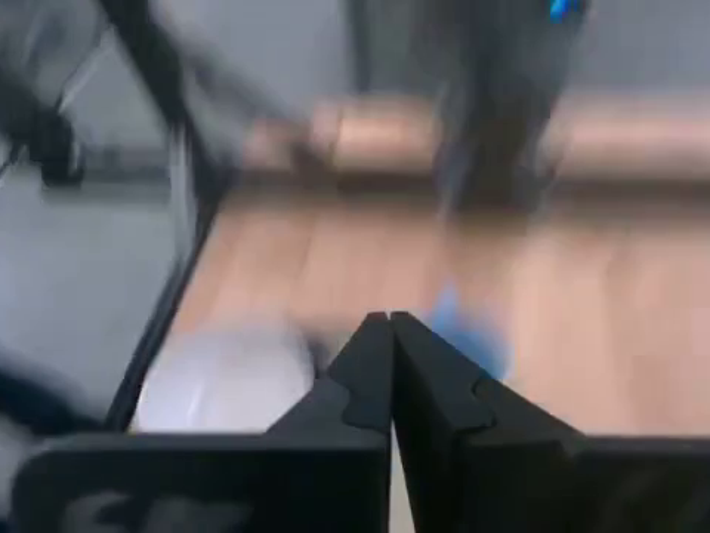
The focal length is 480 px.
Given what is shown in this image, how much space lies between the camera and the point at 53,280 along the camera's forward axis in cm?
157.3

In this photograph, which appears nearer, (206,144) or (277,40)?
(206,144)

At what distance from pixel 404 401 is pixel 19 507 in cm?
5.9

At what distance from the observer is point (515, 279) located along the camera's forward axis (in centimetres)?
50.6

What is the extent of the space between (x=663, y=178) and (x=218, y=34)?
2.06 meters

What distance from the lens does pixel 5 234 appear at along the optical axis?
5.758ft

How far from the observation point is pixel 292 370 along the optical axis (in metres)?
0.46

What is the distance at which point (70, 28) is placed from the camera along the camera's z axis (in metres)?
2.56

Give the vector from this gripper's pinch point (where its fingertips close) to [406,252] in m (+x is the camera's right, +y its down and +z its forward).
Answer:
(0.051, -0.034, 0.434)

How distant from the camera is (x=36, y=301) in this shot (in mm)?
1535

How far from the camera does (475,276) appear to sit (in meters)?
0.52

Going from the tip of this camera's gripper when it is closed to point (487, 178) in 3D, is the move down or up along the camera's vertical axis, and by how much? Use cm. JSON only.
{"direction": "up", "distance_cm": 12.3}

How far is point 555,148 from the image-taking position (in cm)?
58.1

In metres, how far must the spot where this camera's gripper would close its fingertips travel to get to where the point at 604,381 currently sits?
0.40

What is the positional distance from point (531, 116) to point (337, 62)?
1.50m

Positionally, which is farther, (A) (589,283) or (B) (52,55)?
(B) (52,55)

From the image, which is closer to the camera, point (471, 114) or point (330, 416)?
point (330, 416)

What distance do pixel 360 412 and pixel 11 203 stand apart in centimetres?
229.0

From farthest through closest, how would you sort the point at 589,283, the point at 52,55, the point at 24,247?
the point at 52,55 > the point at 24,247 > the point at 589,283

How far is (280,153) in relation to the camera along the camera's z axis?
640 mm

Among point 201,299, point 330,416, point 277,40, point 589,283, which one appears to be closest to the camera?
point 330,416

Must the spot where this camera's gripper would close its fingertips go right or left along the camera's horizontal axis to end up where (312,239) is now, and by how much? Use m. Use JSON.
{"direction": "left", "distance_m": 0.057}

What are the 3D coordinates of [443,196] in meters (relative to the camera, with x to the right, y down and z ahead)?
(0.101, -0.082, 0.556)

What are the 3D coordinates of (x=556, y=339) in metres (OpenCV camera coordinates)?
(0.193, 0.070, 0.464)

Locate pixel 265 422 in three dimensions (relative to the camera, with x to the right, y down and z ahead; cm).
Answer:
(-8.6, 14.8, 44.9)

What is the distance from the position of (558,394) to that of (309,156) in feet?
1.33

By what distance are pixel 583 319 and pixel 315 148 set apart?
0.38m
